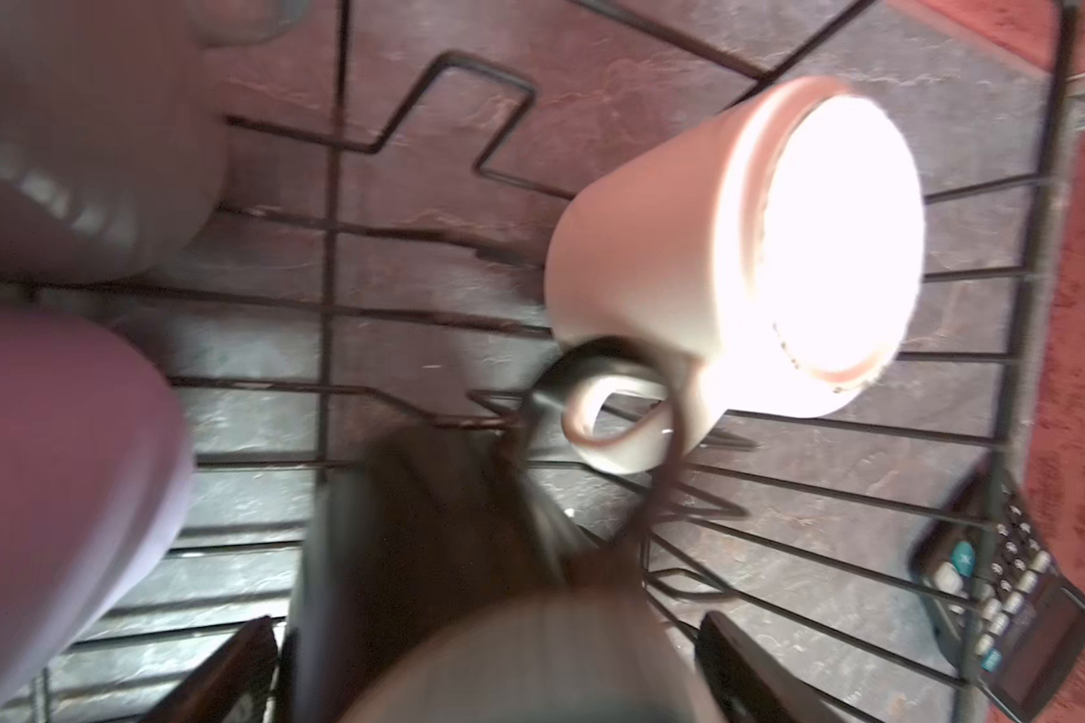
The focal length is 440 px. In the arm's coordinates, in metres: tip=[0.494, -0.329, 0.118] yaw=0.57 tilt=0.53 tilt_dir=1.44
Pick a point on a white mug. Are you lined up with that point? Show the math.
White mug: at (740, 251)
Where the gripper would land: (398, 501)
Error right in the picture ≈ 0.059 m
Error up in the picture ≈ 0.080 m
Picture right, in the arm's axes = (cos(yaw), sin(yaw)) = (cos(0.57), sin(0.57)) = (0.842, 0.540)
Picture up, in the arm's axes = (-sin(yaw), cos(yaw)) = (-0.540, 0.842)
Move = error right × picture right + error up × picture up = 0.059 × (0.842, 0.540) + 0.080 × (-0.540, 0.842) = (0.006, 0.099) m
Target = tip + move = (0.494, -0.329) + (0.006, 0.099) = (0.500, -0.230) m
Distance to move = √(0.006² + 0.099²) = 0.099 m
Lined up (within 0.02 m)? 0.099 ≥ 0.02, so no
